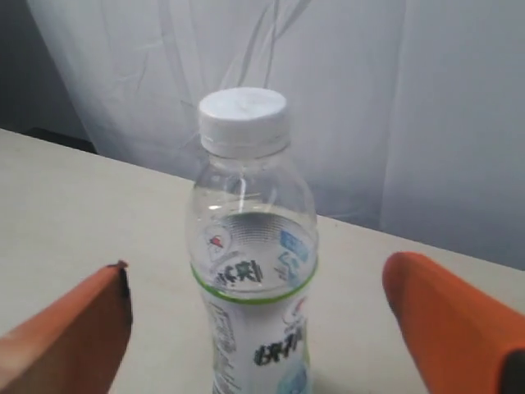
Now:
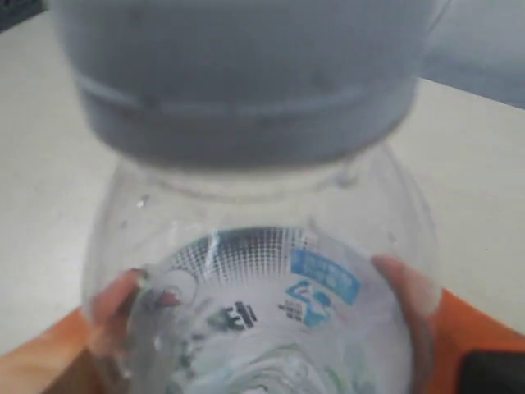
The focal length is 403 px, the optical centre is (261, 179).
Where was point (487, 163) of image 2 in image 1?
hidden
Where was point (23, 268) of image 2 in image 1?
out of view
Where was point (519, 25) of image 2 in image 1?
[299, 129]
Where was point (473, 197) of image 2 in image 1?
hidden
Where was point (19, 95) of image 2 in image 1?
out of view
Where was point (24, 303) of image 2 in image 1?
out of view
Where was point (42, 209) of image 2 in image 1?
out of view
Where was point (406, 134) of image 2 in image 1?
hidden
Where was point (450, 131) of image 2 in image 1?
hidden
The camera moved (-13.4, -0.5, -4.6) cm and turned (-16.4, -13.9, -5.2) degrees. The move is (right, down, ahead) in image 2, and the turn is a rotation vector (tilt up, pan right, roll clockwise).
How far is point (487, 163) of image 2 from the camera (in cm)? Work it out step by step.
In image 1: hidden, so can't triangulate
Depth ≈ 47.1 cm
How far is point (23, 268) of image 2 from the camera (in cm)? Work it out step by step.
In image 1: out of view, so can't triangulate
Depth ≈ 39.2 cm
